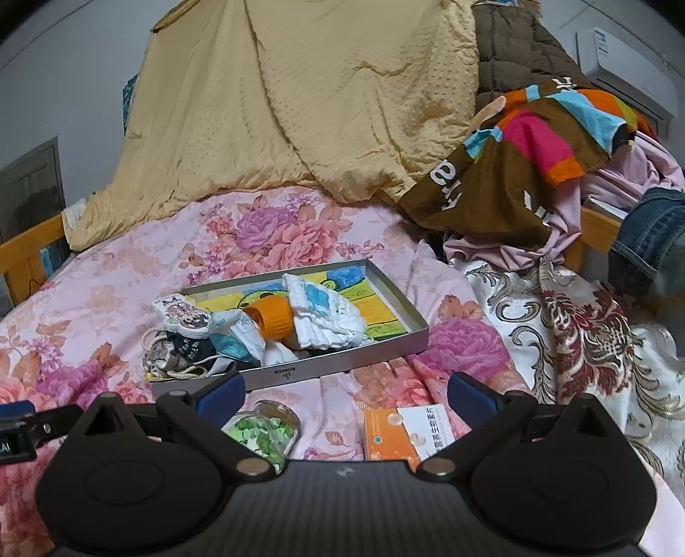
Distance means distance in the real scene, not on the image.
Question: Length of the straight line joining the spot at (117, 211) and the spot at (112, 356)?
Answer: 22.2 in.

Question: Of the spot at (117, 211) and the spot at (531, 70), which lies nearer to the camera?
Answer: The spot at (531, 70).

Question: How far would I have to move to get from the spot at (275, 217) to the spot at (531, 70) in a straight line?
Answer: 28.7 in.

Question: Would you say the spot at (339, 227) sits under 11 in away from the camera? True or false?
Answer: False.

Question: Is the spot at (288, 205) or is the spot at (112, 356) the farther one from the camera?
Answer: The spot at (288, 205).

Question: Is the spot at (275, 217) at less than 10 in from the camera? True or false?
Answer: False.

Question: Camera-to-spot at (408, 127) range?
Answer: 29.6 in.

